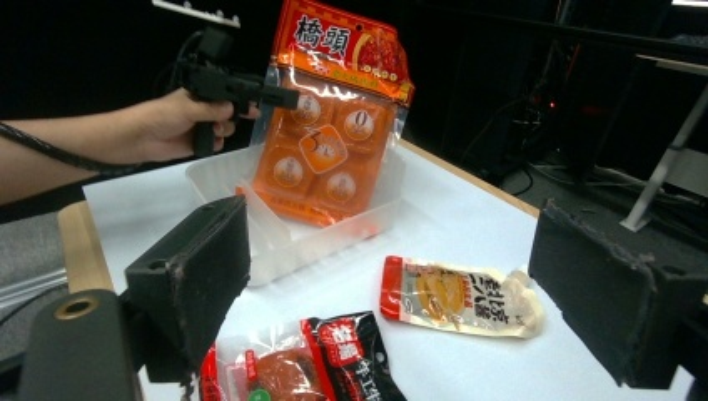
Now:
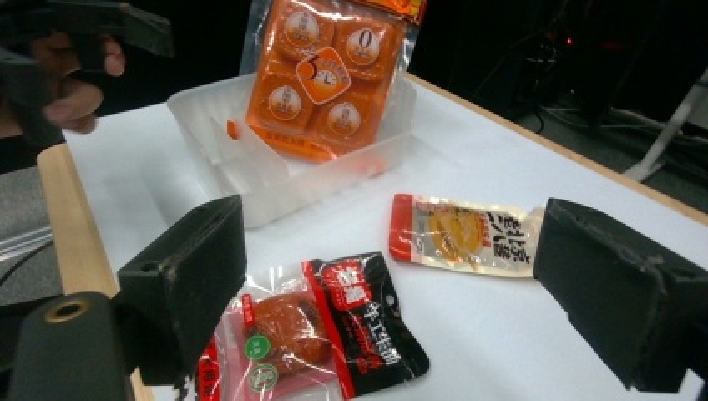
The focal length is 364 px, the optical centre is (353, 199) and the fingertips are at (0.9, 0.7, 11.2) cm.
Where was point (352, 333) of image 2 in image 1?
[344, 388]
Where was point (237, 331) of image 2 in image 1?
[241, 386]
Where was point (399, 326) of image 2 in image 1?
[388, 382]
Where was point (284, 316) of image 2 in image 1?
[283, 371]
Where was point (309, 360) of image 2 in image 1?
out of view
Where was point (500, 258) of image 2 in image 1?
[481, 318]
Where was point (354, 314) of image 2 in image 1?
[347, 370]
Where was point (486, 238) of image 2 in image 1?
[468, 299]
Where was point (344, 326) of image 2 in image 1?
[338, 382]
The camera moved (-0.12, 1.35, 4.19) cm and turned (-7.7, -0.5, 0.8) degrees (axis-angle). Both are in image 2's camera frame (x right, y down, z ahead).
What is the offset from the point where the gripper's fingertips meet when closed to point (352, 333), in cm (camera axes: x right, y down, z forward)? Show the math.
Same point in image 1: (344, 388)
Lens distortion: small
Without the rotation = (344, 388) rotated by (7.7, 0.5, -0.8) degrees = (350, 330)
Parallax in y = 330 - 333 = -3 px, too small to triangulate
Depth: about 26.2 cm
Right of the camera = (x - centre x) * depth / focal length = (352 - 353) * 26.2 / 364 = -0.1 cm
Down from the camera = (y - centre y) * depth / focal length = (333 - 199) * 26.2 / 364 = 9.6 cm
Offset = (right, down, depth) - fingertips = (-0.1, 9.6, 26.2) - (0.9, 0.7, 11.2) = (-1.0, 8.9, 15.0) cm
Between the fingers? no
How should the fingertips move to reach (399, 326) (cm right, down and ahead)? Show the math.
Same point in image 1: (388, 382)
Lens distortion: small
Without the rotation = (388, 382) rotated by (7.7, 0.5, -0.8) degrees = (391, 324)
Parallax in x = 391 - 399 = -8 px, too small to triangulate
Depth: about 27.1 cm
Right of the camera = (x - centre x) * depth / focal length = (399 - 353) * 27.1 / 364 = 3.4 cm
Down from the camera = (y - centre y) * depth / focal length = (326 - 199) * 27.1 / 364 = 9.5 cm
Offset = (right, down, depth) - fingertips = (3.4, 9.5, 27.1) - (0.9, 0.7, 11.2) = (2.5, 8.8, 15.9) cm
Between the fingers? no
